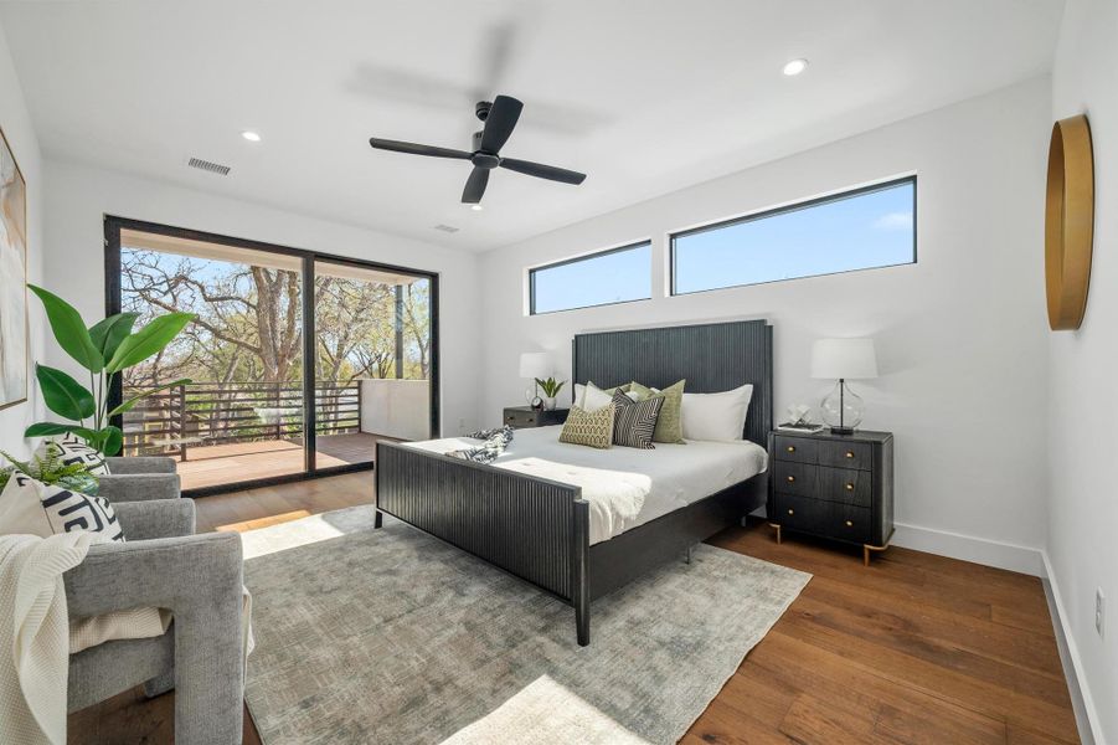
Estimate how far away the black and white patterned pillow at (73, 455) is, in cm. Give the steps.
Endpoints: (36, 449), (110, 472)
Real span ~ 33.2 cm
Span in the image = sqrt((110 - 36)**2 + (472 - 449)**2) = 77 px
Focal length ~ 470 px
Distance from the camera = focal length * real span / span in the image = 470 * 33.2 / 77 = 202.6 cm
